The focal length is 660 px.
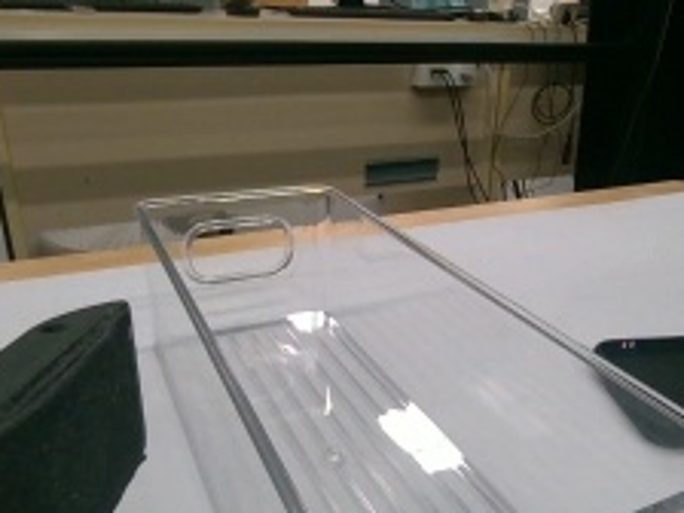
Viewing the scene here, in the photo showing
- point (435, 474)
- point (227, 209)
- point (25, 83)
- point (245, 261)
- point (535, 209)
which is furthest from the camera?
point (25, 83)

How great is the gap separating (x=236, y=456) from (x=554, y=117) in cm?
183.7

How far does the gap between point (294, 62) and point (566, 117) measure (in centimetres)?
100.2

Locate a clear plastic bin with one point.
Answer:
(410, 435)

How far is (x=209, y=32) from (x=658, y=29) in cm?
96.4

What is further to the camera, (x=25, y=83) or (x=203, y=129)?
(x=203, y=129)

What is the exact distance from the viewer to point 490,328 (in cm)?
22.5

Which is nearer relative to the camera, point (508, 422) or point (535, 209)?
point (508, 422)

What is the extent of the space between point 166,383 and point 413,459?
12.4 cm

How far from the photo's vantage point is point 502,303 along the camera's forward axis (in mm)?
216

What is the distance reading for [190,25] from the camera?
4.537 ft

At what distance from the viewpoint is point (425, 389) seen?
277 mm

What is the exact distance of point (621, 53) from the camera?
4.736 ft

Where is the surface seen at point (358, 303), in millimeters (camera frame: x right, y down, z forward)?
(9, 23, 325)

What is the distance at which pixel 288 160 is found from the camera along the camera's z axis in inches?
62.43

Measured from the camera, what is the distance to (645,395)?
0.165 m

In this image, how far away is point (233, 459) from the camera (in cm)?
18.1

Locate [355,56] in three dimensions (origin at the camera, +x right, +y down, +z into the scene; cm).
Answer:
(2.7, -36.1, 120.8)
